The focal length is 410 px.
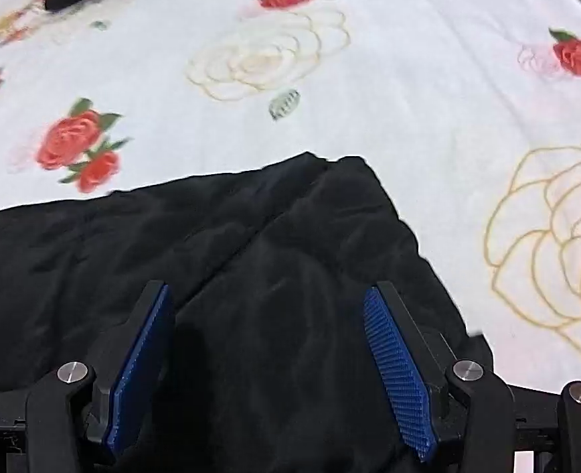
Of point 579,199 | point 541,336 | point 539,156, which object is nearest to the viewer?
point 541,336

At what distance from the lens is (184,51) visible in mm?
476

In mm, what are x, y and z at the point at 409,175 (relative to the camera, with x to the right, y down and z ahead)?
(89, -44, 296)

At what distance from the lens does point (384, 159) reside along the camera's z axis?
1.017ft

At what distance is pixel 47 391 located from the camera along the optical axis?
0.213 feet

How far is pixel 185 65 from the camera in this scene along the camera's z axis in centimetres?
45.5

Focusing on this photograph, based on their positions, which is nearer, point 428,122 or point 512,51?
point 428,122

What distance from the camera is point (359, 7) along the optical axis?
1.528 feet

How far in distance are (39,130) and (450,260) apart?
1.593 ft

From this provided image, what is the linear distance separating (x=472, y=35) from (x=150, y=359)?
459 mm

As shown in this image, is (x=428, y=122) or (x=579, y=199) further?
(x=428, y=122)

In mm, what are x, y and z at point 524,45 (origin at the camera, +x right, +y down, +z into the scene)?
(265, -201, 368)

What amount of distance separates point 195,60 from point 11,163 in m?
0.265

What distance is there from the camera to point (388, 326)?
0.100m

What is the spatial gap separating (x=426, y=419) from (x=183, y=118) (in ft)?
1.257

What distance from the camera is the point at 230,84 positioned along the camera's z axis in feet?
1.359

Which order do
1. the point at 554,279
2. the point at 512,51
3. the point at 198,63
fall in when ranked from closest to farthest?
the point at 554,279, the point at 512,51, the point at 198,63

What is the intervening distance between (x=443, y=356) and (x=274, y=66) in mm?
398

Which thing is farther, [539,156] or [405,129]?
[405,129]

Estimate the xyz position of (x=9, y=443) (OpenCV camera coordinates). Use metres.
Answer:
(-0.053, 0.043, 0.059)

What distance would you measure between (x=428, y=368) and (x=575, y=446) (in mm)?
36

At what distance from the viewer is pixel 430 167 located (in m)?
0.297

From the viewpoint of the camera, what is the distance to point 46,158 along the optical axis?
15.96 inches
